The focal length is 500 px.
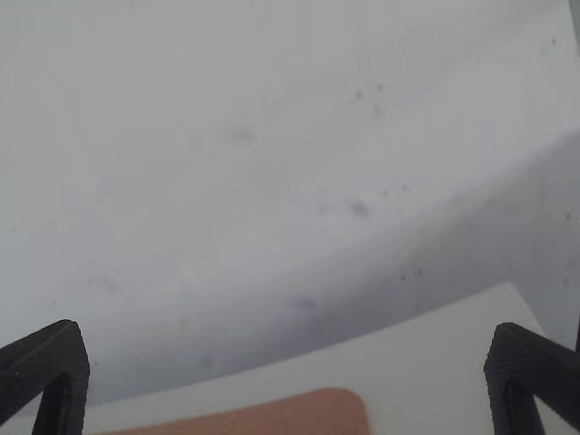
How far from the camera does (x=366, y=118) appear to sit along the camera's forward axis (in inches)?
28.78

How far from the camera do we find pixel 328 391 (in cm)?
47.5

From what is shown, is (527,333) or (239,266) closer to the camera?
(527,333)

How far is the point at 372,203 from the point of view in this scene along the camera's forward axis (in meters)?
0.795

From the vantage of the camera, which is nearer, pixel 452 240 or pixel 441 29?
pixel 441 29

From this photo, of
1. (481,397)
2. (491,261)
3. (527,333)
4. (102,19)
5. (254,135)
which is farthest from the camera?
(491,261)

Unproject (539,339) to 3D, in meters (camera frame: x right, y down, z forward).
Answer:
(0.045, 0.021, 0.081)

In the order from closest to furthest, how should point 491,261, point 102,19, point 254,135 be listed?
1. point 102,19
2. point 254,135
3. point 491,261

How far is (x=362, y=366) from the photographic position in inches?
19.70

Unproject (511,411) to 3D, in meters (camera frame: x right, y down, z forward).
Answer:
(0.043, 0.037, 0.086)

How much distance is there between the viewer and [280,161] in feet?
2.454

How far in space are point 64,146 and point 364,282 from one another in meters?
0.551

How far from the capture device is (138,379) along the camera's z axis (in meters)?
0.895

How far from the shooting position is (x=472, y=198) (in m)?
0.814

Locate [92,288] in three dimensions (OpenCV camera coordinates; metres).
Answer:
(-0.356, 0.105, 0.803)

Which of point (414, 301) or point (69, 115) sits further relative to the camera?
point (414, 301)

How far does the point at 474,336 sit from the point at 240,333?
0.493 meters

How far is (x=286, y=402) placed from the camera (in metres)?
0.476

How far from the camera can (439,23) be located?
0.669 meters

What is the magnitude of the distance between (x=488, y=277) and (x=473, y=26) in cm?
46.6

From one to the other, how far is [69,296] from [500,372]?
0.846 m

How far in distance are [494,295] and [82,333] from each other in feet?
2.328

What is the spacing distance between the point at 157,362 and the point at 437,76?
0.706 meters
